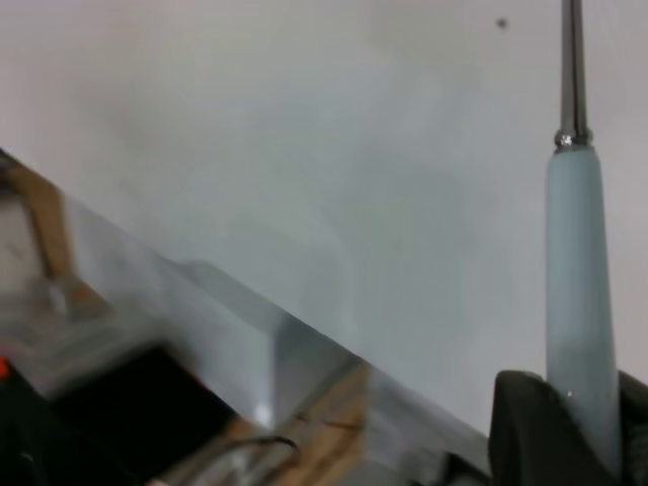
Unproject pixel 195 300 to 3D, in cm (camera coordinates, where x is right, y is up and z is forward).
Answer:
(-24.0, -9.8, 119.8)

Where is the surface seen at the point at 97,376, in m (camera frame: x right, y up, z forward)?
(-0.439, -0.251, 1.228)

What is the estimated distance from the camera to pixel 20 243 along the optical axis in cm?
300.6

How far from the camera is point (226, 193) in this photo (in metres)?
0.493

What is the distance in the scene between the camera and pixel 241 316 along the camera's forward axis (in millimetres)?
1103

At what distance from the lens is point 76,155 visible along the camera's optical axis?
655mm

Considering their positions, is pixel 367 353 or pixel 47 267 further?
pixel 47 267

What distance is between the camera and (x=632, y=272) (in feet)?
0.953

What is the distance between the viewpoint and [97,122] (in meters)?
0.597

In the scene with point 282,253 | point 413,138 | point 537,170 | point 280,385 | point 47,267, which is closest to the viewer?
point 537,170

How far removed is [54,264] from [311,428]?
2.238 metres

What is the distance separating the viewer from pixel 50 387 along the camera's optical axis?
1167mm

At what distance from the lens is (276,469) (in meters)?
1.263

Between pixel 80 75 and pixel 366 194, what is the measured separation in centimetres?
34.9

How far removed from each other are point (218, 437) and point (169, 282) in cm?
32.8

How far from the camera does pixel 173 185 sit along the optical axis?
543 millimetres

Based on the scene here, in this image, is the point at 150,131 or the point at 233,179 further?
the point at 150,131

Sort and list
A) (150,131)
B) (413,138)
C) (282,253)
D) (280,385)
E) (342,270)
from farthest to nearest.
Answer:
(280,385) > (150,131) > (282,253) > (342,270) > (413,138)

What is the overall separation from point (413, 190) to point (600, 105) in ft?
0.378

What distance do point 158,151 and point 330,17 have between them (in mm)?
237

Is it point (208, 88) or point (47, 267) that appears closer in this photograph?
point (208, 88)

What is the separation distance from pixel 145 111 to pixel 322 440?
100.0 cm

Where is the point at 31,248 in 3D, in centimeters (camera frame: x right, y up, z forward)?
(-141.3, 0.5, 305.5)
